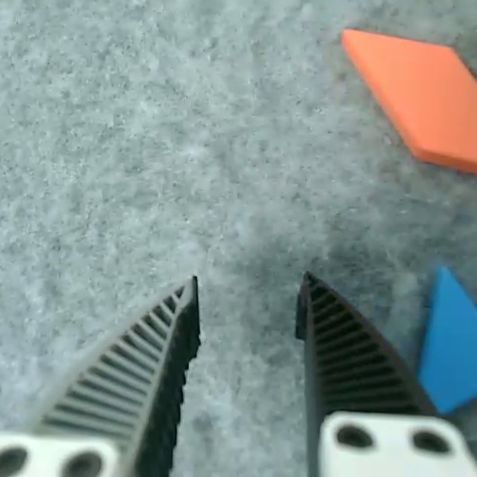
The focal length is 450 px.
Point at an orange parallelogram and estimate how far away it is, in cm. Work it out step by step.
Position in the image: (439, 109)
Endpoints: (401, 135), (475, 81)
Apparent span = √((475 - 401)² + (135 - 81)²) = 92 px
Real span ≈ 2.6 cm
Distance = focal length × real span / apparent span = 450 × 2.6 / 92 = 12.7 cm
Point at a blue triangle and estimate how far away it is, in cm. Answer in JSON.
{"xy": [466, 360], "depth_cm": 12.6}
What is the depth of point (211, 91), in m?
0.165
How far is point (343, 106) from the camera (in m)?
0.153
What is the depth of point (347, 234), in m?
0.146
